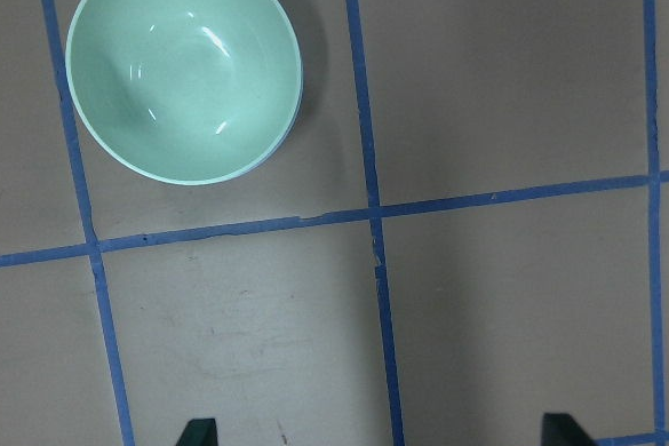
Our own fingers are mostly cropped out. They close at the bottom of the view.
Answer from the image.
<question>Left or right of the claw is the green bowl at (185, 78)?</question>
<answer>Left.</answer>
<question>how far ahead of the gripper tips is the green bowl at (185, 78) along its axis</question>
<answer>0.278 m.</answer>
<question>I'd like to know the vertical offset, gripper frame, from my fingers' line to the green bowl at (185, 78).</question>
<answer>0.153 m up.</answer>
